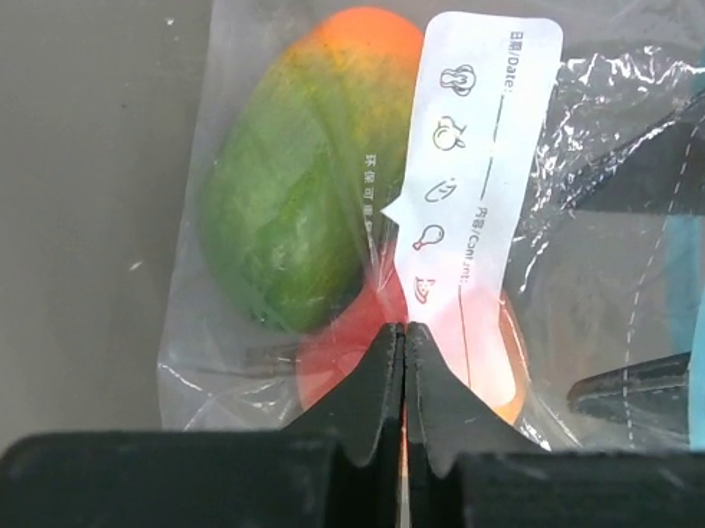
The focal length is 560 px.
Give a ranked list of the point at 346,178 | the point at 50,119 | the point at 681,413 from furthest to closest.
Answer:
the point at 50,119, the point at 346,178, the point at 681,413

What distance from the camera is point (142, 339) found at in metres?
0.20

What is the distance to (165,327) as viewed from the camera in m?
0.20

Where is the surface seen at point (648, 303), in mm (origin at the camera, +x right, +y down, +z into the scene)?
(77, 10, 140)

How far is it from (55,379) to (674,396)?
0.601ft

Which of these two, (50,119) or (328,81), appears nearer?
(328,81)

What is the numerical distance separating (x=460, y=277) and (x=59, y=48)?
0.16m

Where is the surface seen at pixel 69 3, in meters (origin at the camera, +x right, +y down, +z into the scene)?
(-0.099, -0.092, 0.205)

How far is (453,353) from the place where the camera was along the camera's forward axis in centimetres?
14.7

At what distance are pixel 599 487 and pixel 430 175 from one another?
119 millimetres

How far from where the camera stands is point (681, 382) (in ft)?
0.41

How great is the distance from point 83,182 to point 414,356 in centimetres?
14.1

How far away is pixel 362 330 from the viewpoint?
15.9 cm

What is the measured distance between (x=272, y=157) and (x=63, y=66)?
87mm

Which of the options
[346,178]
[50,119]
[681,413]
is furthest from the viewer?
[50,119]

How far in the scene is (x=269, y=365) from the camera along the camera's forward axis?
20.1cm

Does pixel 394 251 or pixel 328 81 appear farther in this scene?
pixel 328 81

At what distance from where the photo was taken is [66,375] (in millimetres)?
189

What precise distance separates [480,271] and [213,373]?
105 millimetres

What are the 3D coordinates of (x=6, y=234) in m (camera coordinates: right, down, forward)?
(-0.111, -0.009, 0.190)

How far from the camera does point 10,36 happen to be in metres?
0.20

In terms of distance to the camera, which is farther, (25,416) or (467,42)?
(25,416)

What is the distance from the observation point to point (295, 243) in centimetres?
17.0
